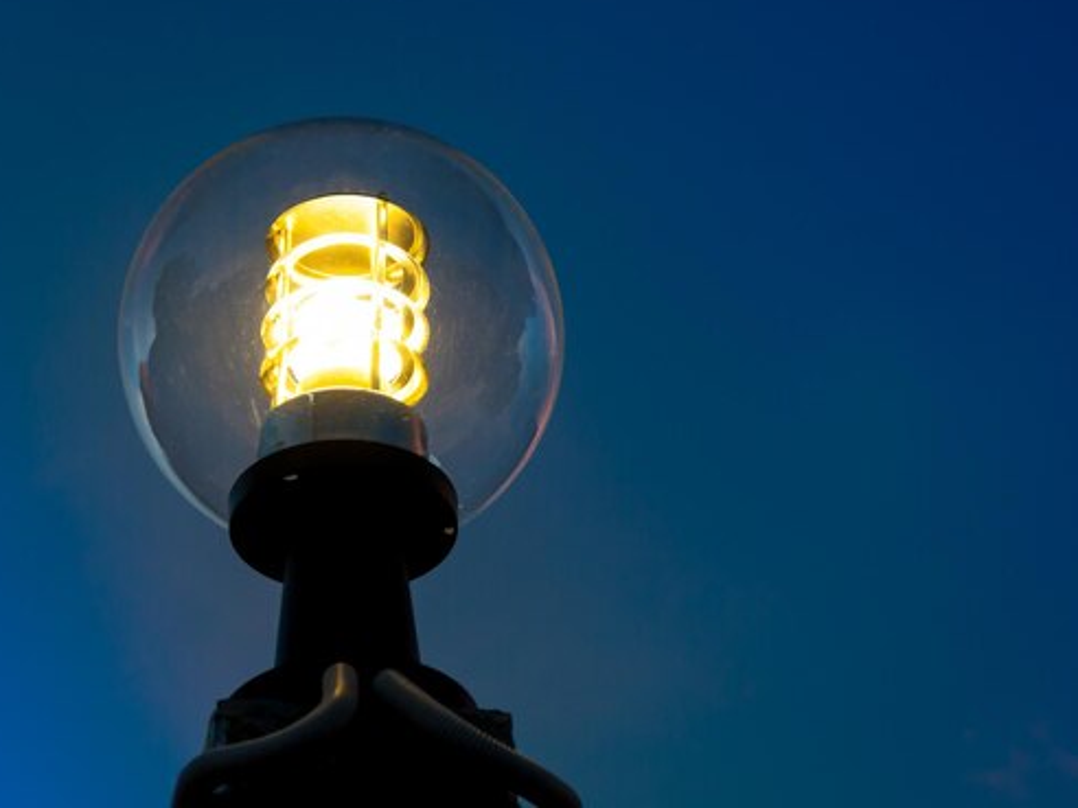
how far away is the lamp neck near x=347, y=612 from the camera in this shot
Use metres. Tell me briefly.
The camera is separated from the lamp neck near x=347, y=612 by 1.218 m.
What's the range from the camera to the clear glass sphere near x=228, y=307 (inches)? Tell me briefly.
The clear glass sphere near x=228, y=307 lies at roughly 57.1 in from the camera.
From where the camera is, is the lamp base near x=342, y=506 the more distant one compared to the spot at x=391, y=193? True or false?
false
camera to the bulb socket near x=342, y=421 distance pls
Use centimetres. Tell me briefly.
Seen from the camera, the bulb socket near x=342, y=421 lies at a depth of 130.9 cm.
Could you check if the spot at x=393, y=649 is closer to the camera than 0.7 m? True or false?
false
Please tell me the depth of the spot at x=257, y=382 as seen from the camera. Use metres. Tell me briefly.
The spot at x=257, y=382 sits 1.436 m from the camera.
